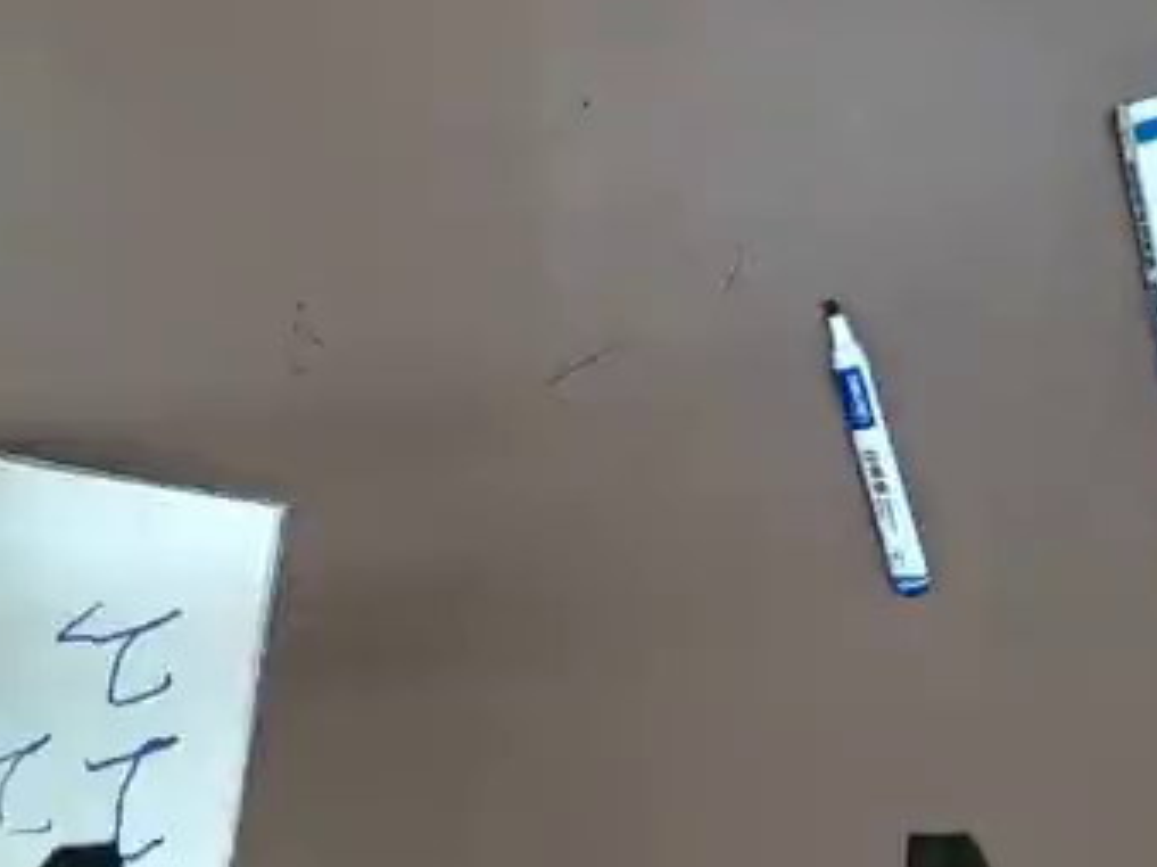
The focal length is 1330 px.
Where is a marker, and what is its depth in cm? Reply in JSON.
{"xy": [851, 366], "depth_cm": 58.0}
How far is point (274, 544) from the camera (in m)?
0.596
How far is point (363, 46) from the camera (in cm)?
57.7
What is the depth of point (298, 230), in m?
0.586
